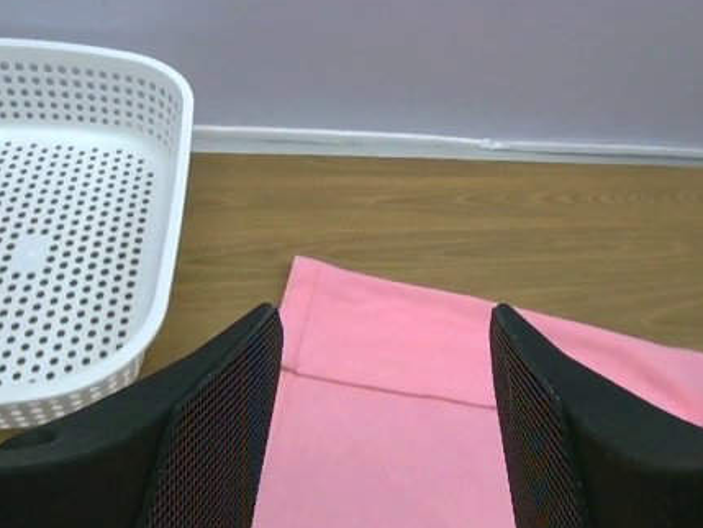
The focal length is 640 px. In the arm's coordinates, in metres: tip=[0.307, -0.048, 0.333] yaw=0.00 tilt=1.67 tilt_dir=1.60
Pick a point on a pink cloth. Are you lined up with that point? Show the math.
Pink cloth: at (384, 520)
Going straight down, the gripper lands: below the picture
Offset right in the picture ~ 0.059 m
Offset up in the picture ~ 0.079 m
Picture right, in the arm's axes = (cos(yaw), sin(yaw)) = (cos(0.00), sin(0.00)) = (1.000, 0.000)
Picture up, in the arm's axes = (-sin(yaw), cos(yaw)) = (0.000, 1.000)
Move = offset right * picture right + offset up * picture up = 0.059 * (1.000, 0.000) + 0.079 * (0.000, 1.000) = (0.059, 0.079) m
New position = tip + move = (0.307, -0.048) + (0.059, 0.079) = (0.366, 0.031) m
Distance to move = sqrt(0.059**2 + 0.079**2) = 0.099 m
Lined up (within 0.02 m)? 0.099 >= 0.02, so no
